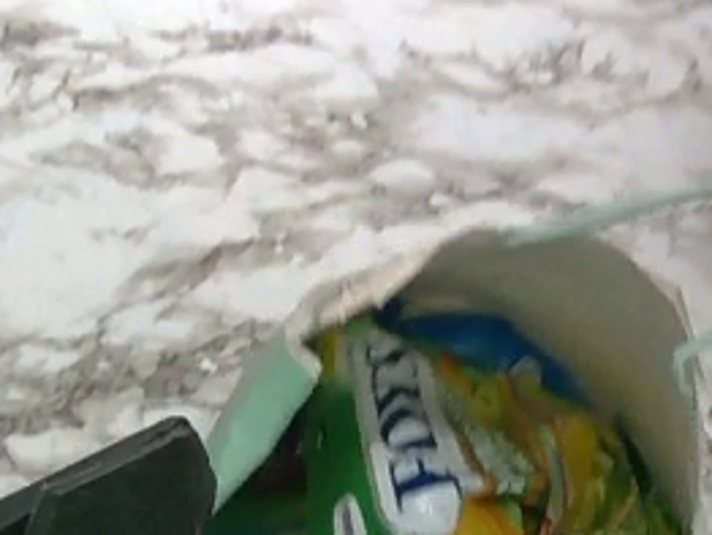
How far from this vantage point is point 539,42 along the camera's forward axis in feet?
2.56

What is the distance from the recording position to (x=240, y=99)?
2.199 feet

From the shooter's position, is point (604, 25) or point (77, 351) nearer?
point (77, 351)

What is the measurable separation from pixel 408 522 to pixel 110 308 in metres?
0.30

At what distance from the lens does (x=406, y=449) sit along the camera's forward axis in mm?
323

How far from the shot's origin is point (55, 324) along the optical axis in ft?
1.81

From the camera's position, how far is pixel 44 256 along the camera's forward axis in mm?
573

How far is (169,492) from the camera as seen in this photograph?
13.8 cm

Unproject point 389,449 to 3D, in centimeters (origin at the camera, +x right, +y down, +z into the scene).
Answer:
(1.1, 5.5, 32.3)

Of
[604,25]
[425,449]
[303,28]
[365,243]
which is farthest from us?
[604,25]

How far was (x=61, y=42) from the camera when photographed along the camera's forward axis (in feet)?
2.16

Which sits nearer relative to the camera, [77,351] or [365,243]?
[77,351]

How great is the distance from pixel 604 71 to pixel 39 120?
0.39m

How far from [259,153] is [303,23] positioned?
12.3 cm

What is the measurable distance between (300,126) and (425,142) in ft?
0.26

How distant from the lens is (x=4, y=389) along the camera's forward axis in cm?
52.7

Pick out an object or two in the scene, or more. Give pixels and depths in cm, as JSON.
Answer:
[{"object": "green-yellow packet", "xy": [444, 495], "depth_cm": 31.3}]

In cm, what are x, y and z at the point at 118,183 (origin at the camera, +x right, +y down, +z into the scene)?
(-12.5, -4.5, 61.0)
